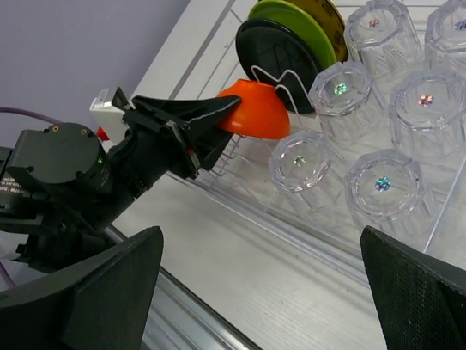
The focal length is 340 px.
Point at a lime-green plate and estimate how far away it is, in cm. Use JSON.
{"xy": [283, 12], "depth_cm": 39.7}
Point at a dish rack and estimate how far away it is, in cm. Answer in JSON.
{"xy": [237, 182], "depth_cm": 51.5}
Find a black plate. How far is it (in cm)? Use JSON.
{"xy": [268, 45], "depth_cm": 42.1}
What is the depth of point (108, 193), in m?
0.321
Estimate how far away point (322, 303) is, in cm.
37.7
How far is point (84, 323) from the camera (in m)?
0.085
